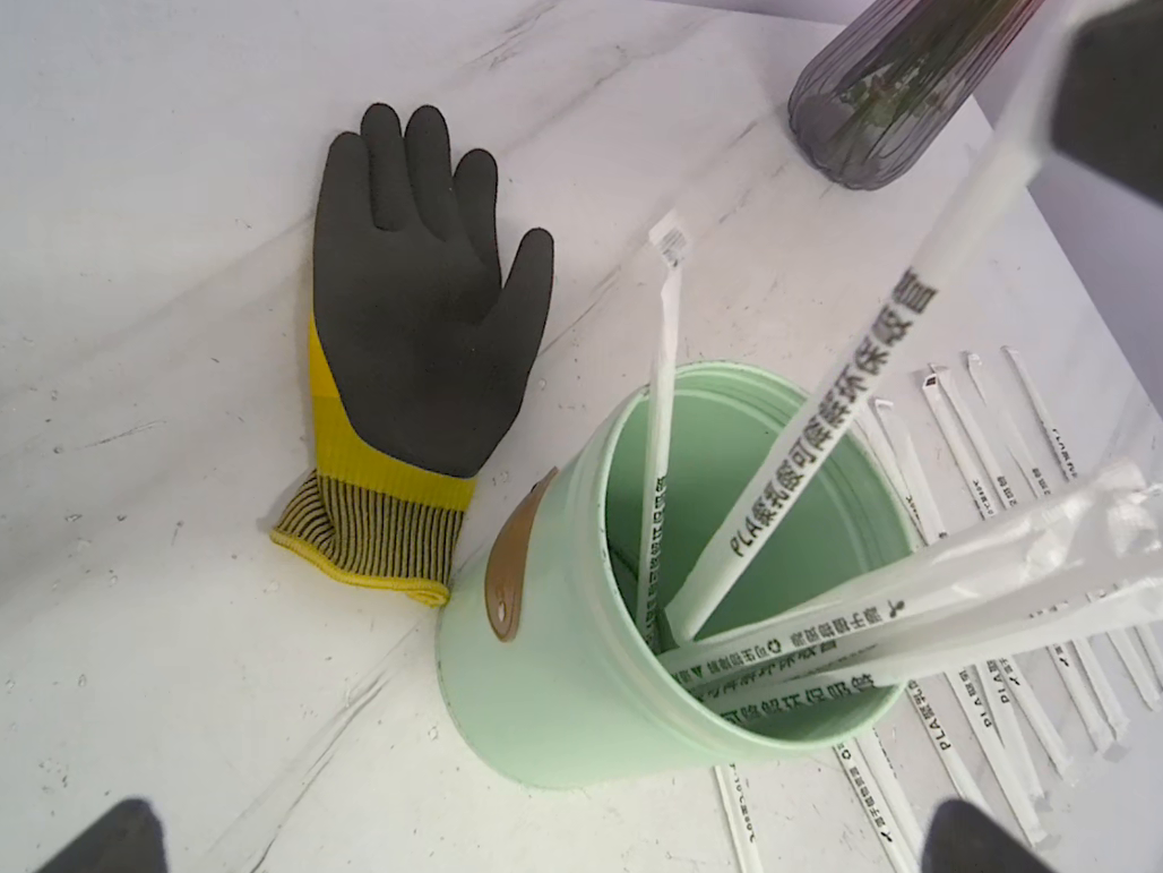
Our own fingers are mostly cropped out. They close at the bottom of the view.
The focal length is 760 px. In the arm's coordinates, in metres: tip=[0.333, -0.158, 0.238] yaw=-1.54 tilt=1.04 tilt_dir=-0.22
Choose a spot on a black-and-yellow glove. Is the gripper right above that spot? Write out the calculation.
Black-and-yellow glove: pixel (423, 348)
Spot straight below the gripper: (318, 868)
Gap right in the image ≈ 0.016 m
Gap up in the image ≈ 0.197 m
Image right, in the arm's axes = (cos(yaw), sin(yaw)) = (cos(-1.54), sin(-1.54)) = (0.031, -1.000)
Image up, in the arm's axes = (-sin(yaw), cos(yaw)) = (1.000, 0.031)
Move = gap right × image right + gap up × image up = 0.016 × (0.031, -1.000) + 0.197 × (1.000, 0.031) = (0.197, -0.010) m
Goal = tip + move = (0.333, -0.158) + (0.197, -0.010) = (0.530, -0.168) m
Distance to move = √(0.197² + (-0.010)²) = 0.197 m
Lined up (within 0.02 m)? 0.197 ≥ 0.02, so no
